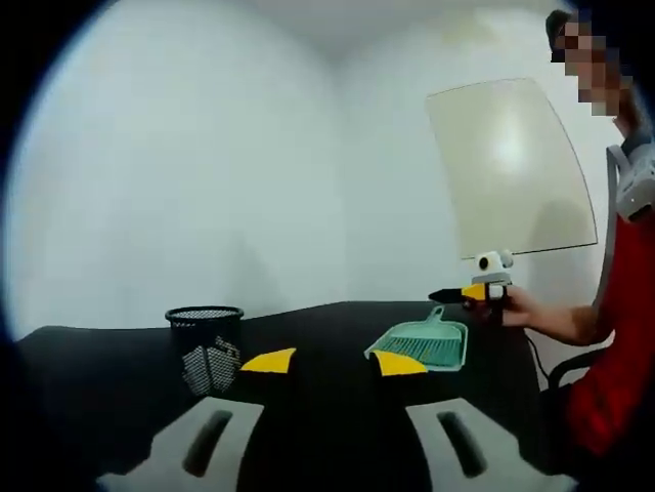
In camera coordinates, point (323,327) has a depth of 0.497 m.
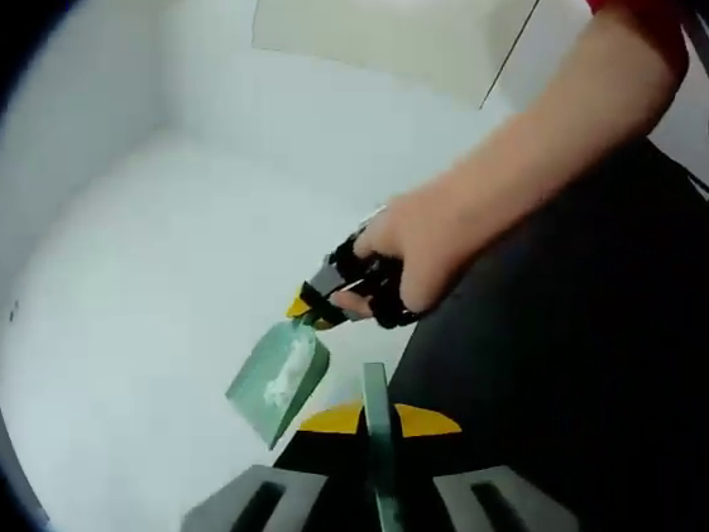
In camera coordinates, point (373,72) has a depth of 0.554 m.
